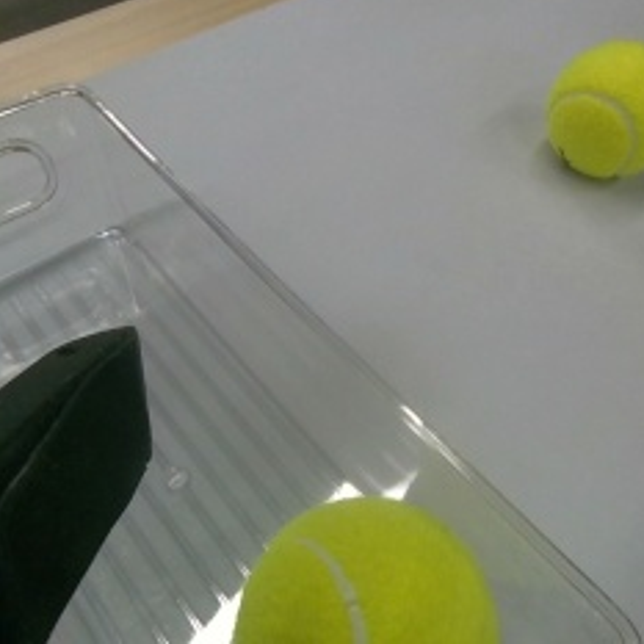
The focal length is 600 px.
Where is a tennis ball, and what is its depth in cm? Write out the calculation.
Pixel: (363, 576)
Edge pixels: (252, 570), (479, 570)
Apparent size = 479 - 252 = 227 px
Real size ≈ 5.5 cm
Distance from the camera = focal length * real size / apparent size = 600 * 5.5 / 227 = 14.5 cm
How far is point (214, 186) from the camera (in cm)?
30.0
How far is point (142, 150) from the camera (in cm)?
22.7
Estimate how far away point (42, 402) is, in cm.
6.6
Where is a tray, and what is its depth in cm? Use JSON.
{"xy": [6, 236], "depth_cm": 27.2}
